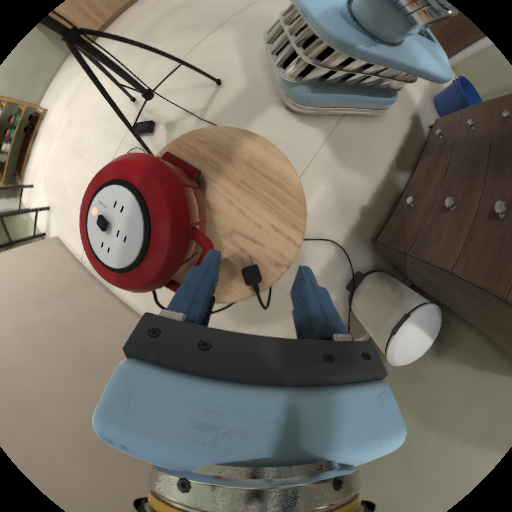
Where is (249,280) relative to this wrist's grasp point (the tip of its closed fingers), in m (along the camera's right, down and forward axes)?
(-0.011, 0.021, 0.122)

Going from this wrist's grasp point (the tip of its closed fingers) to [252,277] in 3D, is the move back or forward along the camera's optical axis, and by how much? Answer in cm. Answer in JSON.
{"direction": "forward", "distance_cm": 12.1}

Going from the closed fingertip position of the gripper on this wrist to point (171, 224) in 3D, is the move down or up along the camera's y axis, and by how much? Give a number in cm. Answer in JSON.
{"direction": "up", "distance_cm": 4.6}

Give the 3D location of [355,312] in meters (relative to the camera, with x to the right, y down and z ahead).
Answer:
(0.426, 0.242, 0.723)

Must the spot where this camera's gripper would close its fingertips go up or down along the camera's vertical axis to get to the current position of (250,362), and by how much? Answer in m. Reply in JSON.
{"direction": "down", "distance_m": 0.019}

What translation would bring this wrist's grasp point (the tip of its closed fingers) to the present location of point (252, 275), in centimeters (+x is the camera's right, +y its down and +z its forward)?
(-0.6, 1.4, 12.1)

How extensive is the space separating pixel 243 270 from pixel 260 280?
1.11 inches

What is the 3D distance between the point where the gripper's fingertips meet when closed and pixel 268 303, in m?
0.187

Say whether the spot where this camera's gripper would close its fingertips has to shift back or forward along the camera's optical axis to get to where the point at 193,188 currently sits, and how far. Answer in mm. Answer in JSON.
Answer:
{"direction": "forward", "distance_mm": 73}

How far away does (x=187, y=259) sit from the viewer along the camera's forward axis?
0.751ft

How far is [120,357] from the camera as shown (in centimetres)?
57.9

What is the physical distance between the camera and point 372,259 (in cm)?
73.8

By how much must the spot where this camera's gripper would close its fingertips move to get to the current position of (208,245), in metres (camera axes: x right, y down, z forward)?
(-0.054, -0.025, 0.057)

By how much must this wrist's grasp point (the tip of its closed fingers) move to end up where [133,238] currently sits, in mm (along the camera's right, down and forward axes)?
(-132, -33, 23)

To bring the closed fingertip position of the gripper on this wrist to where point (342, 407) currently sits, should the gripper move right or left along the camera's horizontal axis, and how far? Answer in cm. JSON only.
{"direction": "right", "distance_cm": 2.4}

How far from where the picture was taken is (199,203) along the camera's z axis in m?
0.234

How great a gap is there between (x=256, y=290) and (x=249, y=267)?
0.036 meters

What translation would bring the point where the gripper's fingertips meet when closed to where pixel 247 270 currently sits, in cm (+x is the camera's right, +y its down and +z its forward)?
(-1.3, 0.7, 12.1)

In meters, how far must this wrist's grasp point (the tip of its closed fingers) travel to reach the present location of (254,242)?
0.137

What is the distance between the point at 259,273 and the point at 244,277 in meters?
0.022
